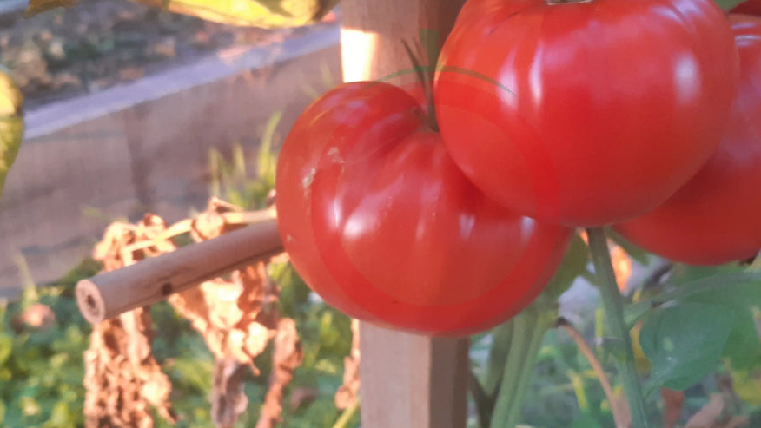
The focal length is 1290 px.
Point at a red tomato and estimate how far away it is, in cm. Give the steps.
Position in the image: (587, 92)
Edge pixels: (444, 134), (735, 49)
Size in pixels = sqrt((735 - 444)^2 + (134 - 49)^2) = 303 px
Physical size ≈ 9.4 cm
Distance from the camera = focal length * physical size / size in pixels = 1290 * 9.4 / 303 = 40.0 cm
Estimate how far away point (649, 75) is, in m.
0.39
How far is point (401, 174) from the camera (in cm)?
45.2
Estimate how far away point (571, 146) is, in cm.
39.5
